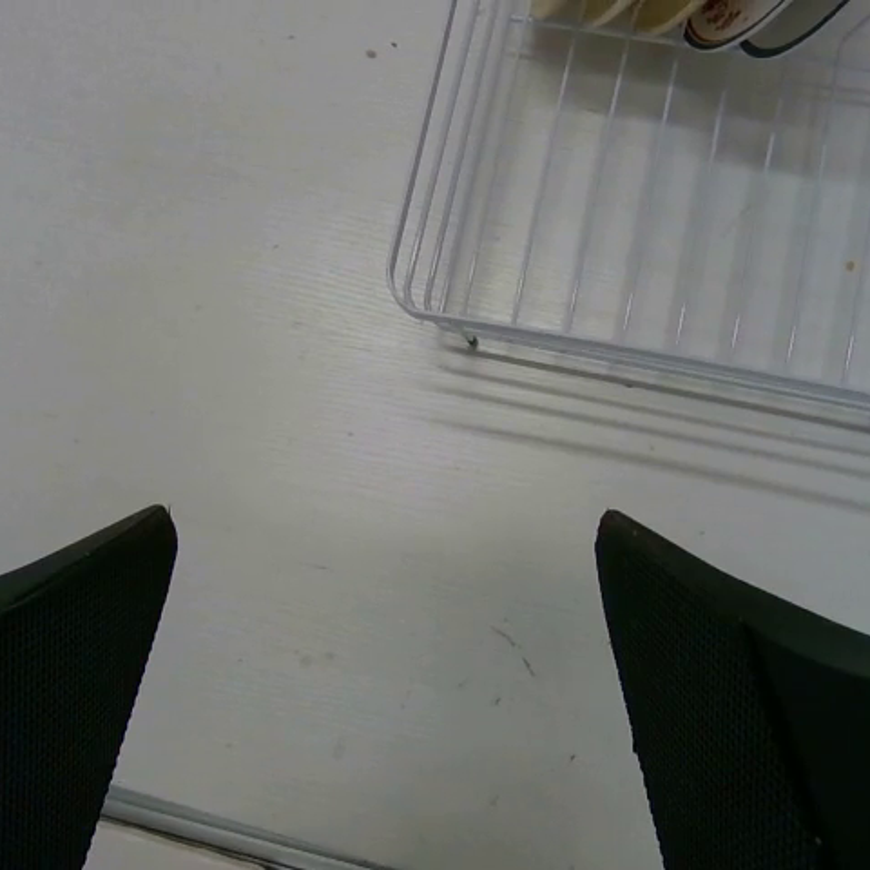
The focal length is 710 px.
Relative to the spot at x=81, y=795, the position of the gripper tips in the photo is higher.
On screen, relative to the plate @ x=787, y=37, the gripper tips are lower.
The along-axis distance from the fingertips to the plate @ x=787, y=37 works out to 0.30 m.
